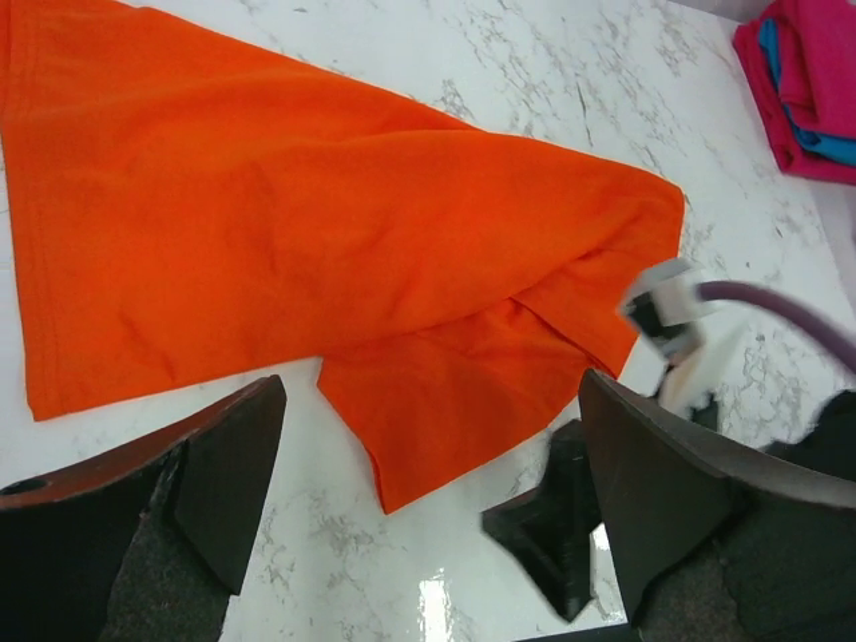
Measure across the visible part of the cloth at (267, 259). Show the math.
Actual size: about 47.1 cm
Opposite edges: (10, 192), (627, 353)
Size in pixels = sqrt((627 - 10)^2 + (353 - 192)^2) = 638 px
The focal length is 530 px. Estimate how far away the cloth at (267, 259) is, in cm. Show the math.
Depth = focal length * actual size / size in pixels = 530 * 47.1 / 638 = 39.1 cm
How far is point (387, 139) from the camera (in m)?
0.436
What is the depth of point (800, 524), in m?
0.060
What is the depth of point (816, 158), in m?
0.618
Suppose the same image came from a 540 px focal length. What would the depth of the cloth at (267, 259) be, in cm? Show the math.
Depth = focal length * actual size / size in pixels = 540 * 47.1 / 638 = 39.9 cm
